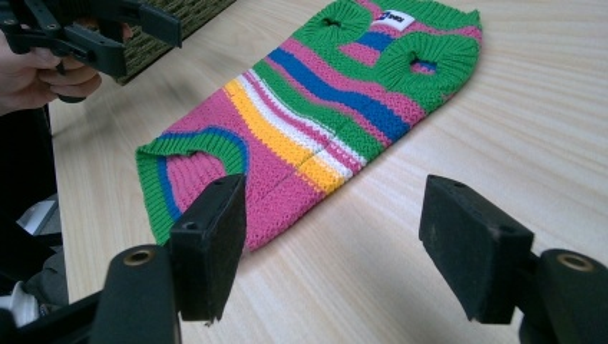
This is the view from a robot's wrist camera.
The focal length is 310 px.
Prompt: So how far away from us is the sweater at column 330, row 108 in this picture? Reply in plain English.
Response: Roughly 20.6 cm from the viewpoint.

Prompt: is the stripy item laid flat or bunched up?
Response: It's laid out flat.

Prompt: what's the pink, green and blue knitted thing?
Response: a small knit sweater

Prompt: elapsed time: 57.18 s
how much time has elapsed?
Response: 57.18 s

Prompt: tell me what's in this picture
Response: A colorful striped knit sweater lies on a light wood-grain table between black gripper jaws, with a hand holding a black device at the upper left.

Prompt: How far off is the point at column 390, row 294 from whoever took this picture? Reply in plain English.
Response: Roughly 14.1 cm.

